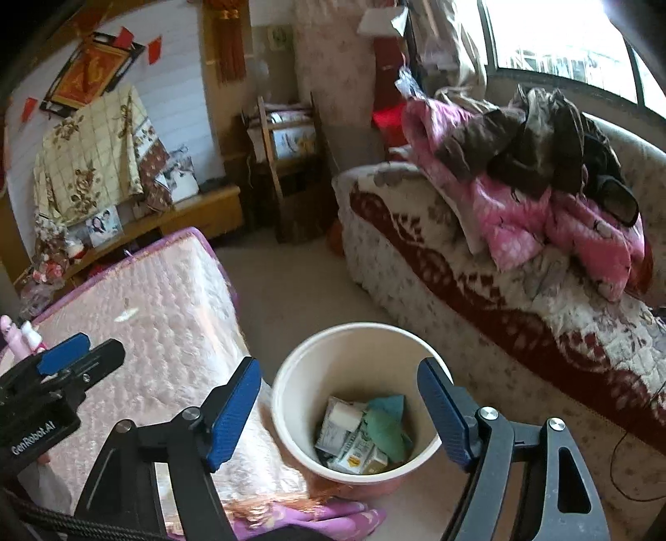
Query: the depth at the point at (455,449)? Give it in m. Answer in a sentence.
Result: Seen from the camera, the point at (455,449) lies at a depth of 0.07 metres.
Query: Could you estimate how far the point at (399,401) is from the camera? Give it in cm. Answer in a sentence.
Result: The point at (399,401) appears at a camera distance of 49 centimetres.
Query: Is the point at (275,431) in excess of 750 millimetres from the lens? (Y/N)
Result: N
